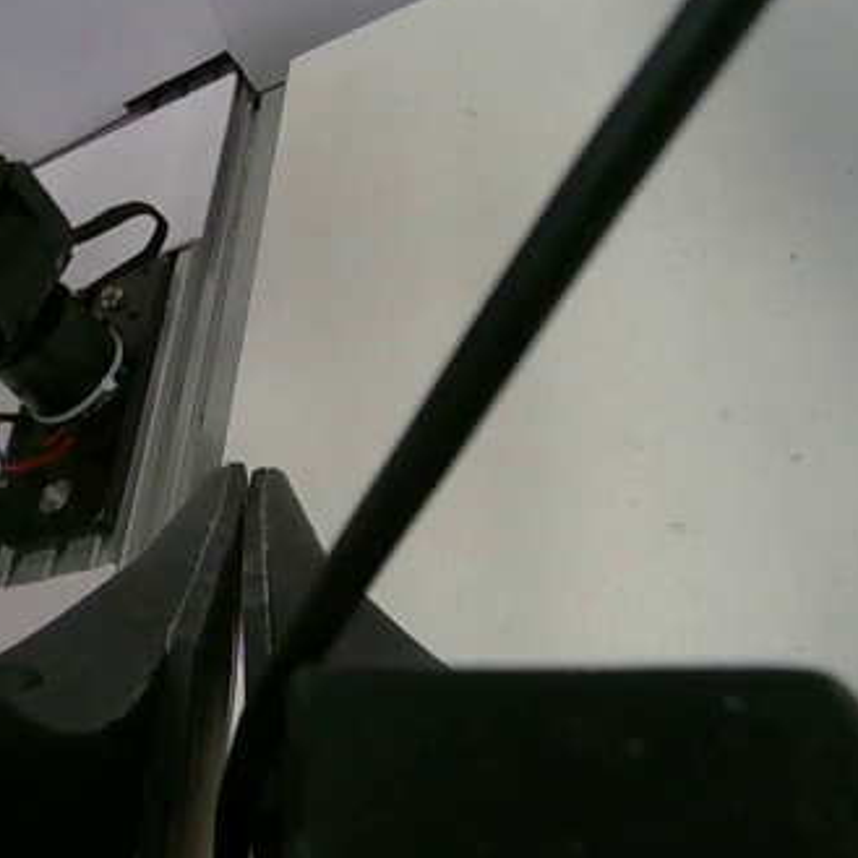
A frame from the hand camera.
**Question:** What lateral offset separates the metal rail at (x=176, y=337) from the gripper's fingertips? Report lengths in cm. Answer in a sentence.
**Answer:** Lining my fingers up with the metal rail at (x=176, y=337) takes a sideways move of 6.2cm to the left.

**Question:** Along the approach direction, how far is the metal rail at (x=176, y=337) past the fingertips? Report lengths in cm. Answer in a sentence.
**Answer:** The approach depth from the fingertips to the metal rail at (x=176, y=337) is about 31.0cm.

